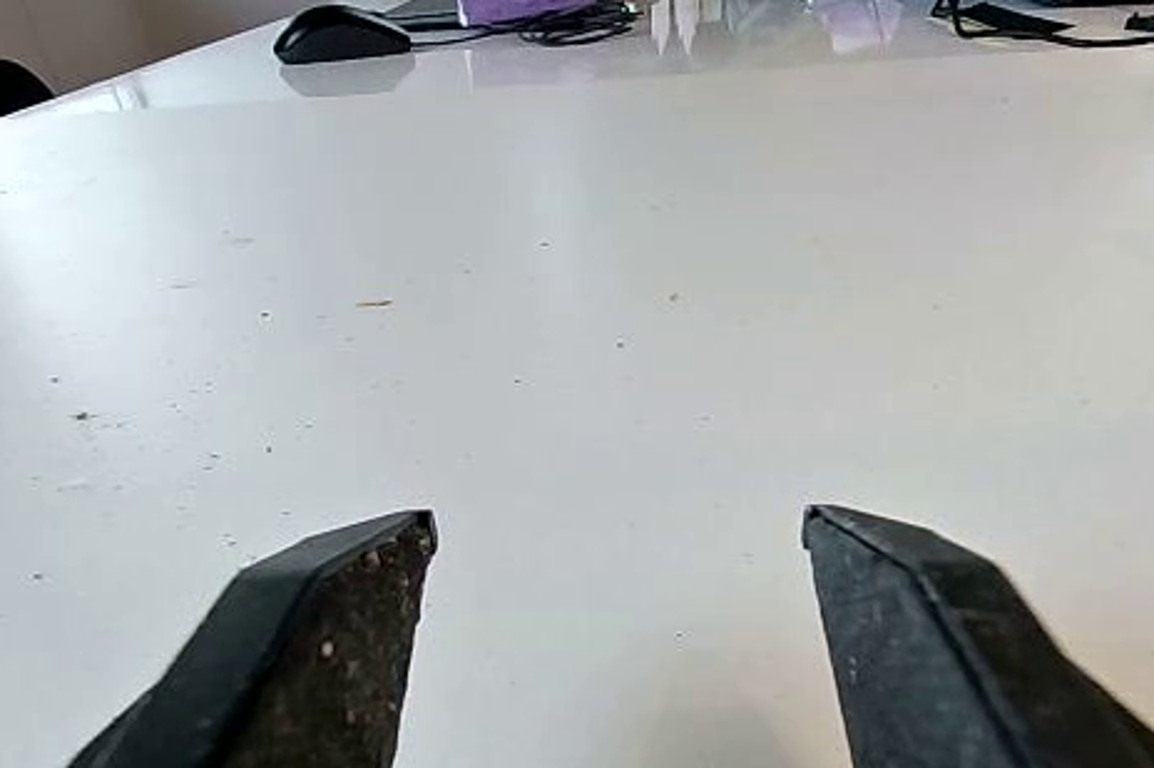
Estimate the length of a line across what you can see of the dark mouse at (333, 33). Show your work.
True span ≈ 9.8 cm
Edge pixels: (278, 38), (404, 27)
Apparent span = √((404 − 278)² + (38 − 27)²) = 126 px
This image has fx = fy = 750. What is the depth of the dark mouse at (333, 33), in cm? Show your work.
Depth = focal length × true span ÷ apparent span = 750 × 9.8 ÷ 126 = 58.3 cm
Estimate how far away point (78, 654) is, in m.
0.13
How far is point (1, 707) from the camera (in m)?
0.13
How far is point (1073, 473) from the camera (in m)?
0.16
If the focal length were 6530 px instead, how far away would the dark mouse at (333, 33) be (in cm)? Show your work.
Depth = focal length × true span ÷ apparent span = 6530 × 9.8 ÷ 126 = 507.9 cm
